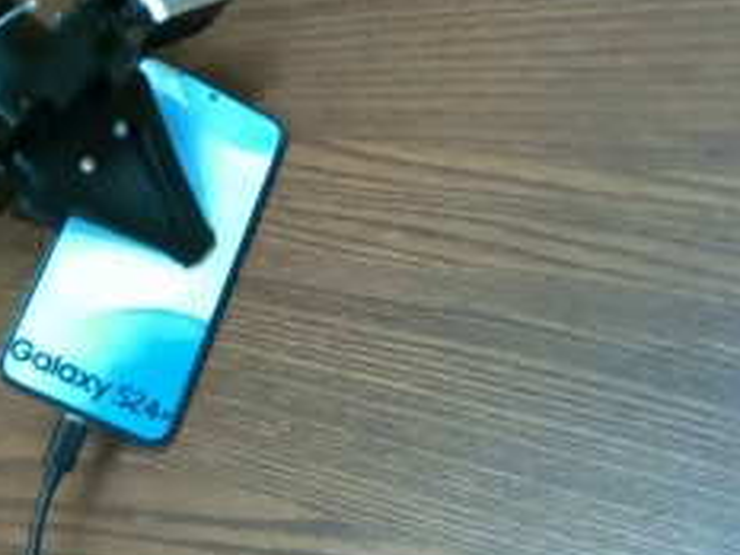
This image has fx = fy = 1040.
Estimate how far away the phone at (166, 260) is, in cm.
43.5
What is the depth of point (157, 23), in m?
0.430
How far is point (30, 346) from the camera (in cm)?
42.5
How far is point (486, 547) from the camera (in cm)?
35.7
